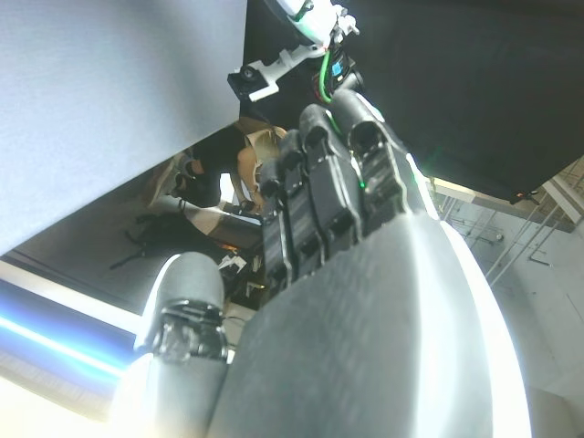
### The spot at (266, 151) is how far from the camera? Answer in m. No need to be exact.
It's 0.90 m away.

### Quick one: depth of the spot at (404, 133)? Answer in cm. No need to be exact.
I'd estimate 87 cm.

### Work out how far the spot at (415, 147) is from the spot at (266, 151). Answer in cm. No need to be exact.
Somewhere around 44 cm.

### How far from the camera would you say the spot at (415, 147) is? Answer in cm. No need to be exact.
It's about 89 cm away.

